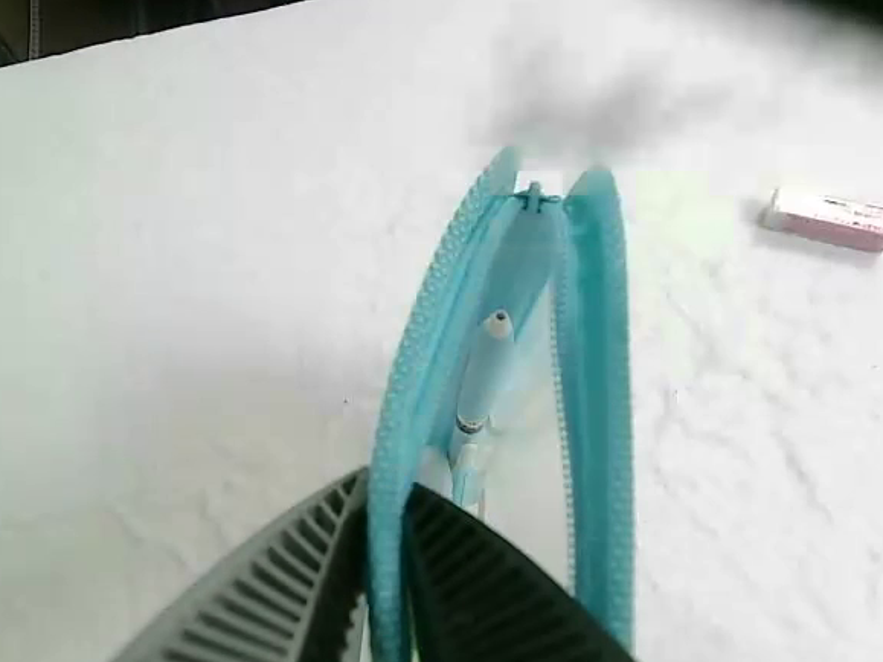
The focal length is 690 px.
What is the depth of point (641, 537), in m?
0.300
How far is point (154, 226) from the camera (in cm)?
38.9
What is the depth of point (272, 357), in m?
0.349
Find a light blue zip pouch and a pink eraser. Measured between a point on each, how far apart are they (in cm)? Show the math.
Light blue zip pouch: pixel (539, 357), depth ≈ 33.7 cm
Pink eraser: pixel (831, 217), depth ≈ 34.4 cm
Difference across the image ≈ 16.2 cm
Depth difference = 34.4 - 33.7 = 0.7 cm
Distance = √(difference across the image² + depth difference²) = √(16.2² + 0.7²) = 16.2 cm
